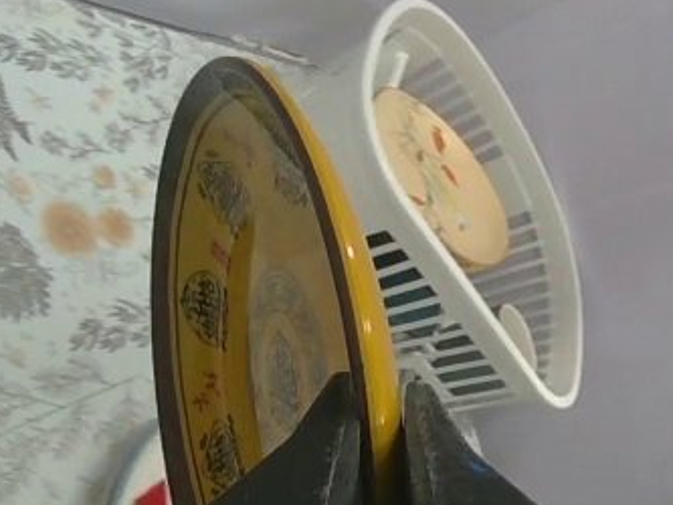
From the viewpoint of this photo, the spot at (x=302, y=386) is 17.6 cm away.
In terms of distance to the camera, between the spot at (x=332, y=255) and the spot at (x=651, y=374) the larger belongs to the spot at (x=651, y=374).
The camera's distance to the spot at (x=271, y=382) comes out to 19.4 cm.
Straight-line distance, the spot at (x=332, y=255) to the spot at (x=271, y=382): 6.9 cm.
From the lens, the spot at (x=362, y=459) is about 11.6 cm away.
